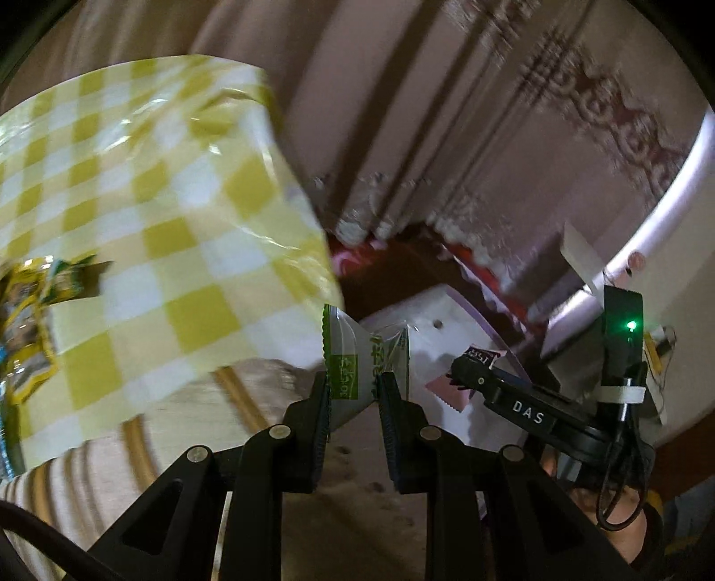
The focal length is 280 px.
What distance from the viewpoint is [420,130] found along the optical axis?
788mm

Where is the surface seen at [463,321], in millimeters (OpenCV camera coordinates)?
(175, 20, 412)

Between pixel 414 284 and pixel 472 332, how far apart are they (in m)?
1.039

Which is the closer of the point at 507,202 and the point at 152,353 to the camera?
the point at 152,353

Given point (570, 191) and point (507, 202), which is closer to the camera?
point (570, 191)

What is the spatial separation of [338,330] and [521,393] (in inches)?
4.09

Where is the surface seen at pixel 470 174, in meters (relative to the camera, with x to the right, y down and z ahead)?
(0.646, -0.733, 1.282)

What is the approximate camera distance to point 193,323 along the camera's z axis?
200 millimetres

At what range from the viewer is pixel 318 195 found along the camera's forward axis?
797mm

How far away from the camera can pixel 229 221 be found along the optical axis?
267mm

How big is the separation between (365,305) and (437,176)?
0.704 metres

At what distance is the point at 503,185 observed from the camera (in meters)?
1.184

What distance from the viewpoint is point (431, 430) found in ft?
0.256

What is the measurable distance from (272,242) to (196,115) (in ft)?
0.637

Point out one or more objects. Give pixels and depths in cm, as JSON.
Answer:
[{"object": "checked cloth", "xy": [148, 223], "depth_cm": 23.5}]

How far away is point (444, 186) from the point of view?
4.535 feet

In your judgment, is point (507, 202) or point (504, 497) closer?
point (504, 497)

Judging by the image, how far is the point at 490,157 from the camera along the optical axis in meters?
1.155
